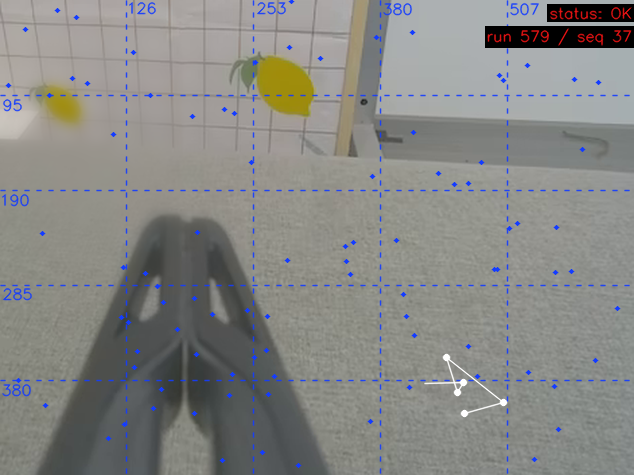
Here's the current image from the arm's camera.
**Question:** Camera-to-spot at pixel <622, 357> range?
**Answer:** Its depth is about 33.0 cm.

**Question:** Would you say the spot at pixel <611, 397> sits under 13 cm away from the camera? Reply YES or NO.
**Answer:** NO

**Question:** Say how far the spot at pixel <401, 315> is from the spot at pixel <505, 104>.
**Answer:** Just about 90.1 cm.

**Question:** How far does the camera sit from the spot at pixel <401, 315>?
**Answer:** Around 33.3 cm.

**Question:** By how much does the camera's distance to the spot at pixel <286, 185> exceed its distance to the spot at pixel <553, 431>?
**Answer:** by 13.7 cm

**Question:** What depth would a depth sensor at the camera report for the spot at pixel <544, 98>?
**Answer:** It's about 115.4 cm away.

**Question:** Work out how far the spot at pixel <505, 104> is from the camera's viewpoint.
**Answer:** Close to 115.7 cm.

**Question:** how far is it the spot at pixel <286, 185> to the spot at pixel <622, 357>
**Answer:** Looks like 19.6 cm.

